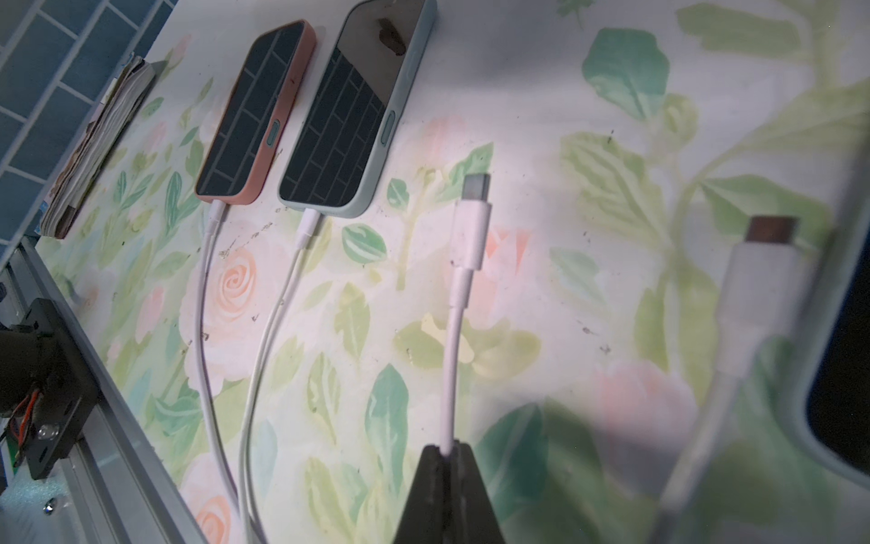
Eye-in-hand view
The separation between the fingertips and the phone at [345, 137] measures 0.171 metres.
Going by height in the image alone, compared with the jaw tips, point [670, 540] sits lower.
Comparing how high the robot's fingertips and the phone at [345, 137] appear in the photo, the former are lower.
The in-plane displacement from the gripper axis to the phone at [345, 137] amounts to 0.058 metres to the left and 0.078 metres up.
